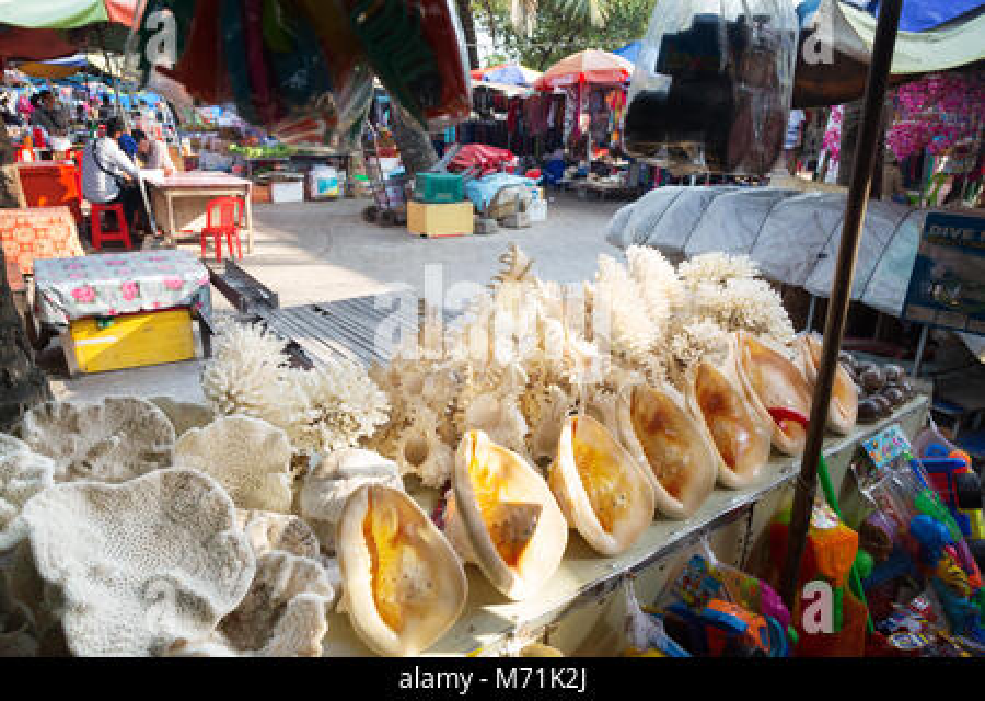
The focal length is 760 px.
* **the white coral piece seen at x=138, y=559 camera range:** 3.6 feet.
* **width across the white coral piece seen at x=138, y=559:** 0.8 feet.
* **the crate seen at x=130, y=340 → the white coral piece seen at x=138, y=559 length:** 7.9 feet.
